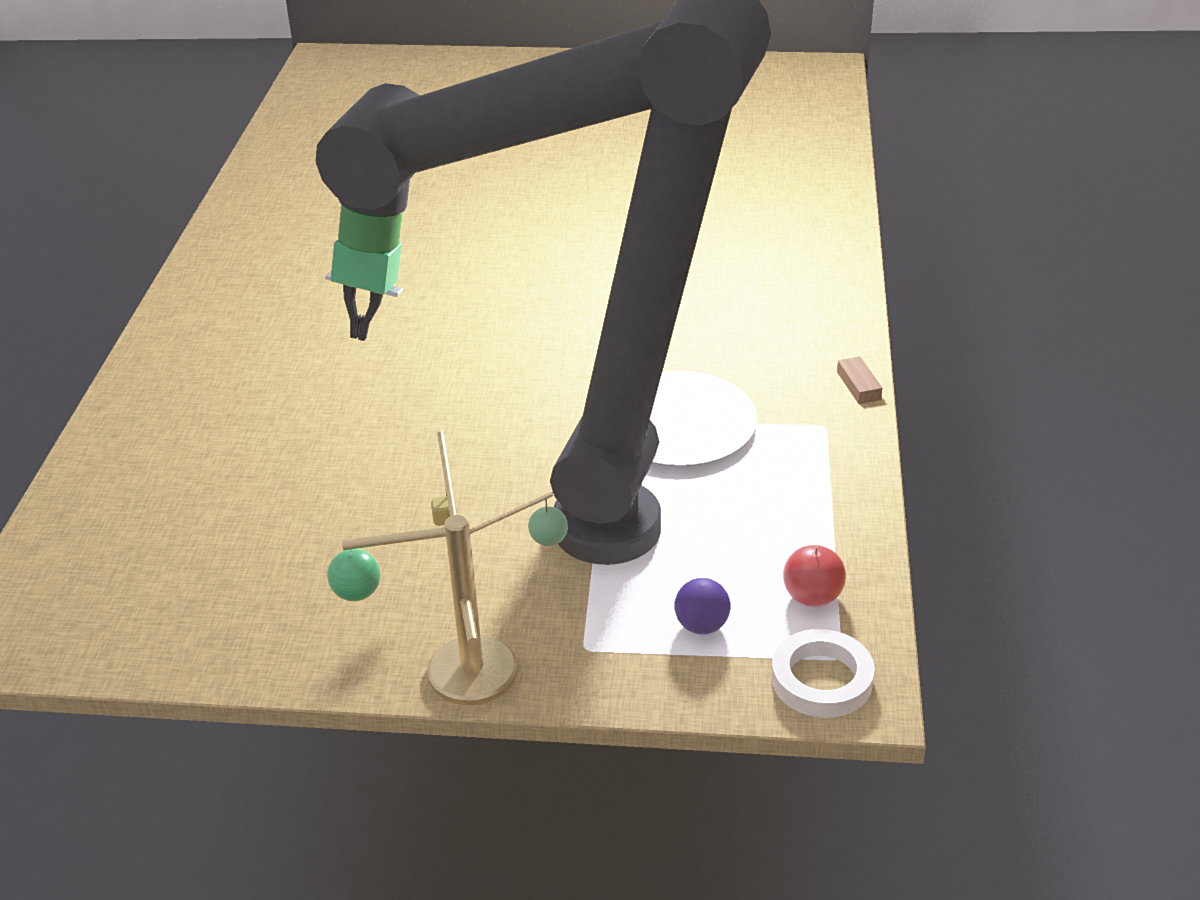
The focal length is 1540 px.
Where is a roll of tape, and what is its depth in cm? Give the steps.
Location: (816, 697)
Edges: (772, 667), (872, 679)
Size in pixels = sqrt((872 - 772)^2 + (679 - 667)^2) = 101 px
True size: about 11.1 cm
Depth = focal length * true size / size in pixels = 1540 * 11.1 / 101 = 169.2 cm
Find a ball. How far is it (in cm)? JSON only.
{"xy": [547, 526], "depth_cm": 163.5}
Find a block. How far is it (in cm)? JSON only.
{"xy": [859, 380], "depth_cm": 216.7}
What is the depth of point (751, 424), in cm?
210.1
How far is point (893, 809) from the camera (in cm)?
262.4
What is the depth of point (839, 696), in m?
1.697
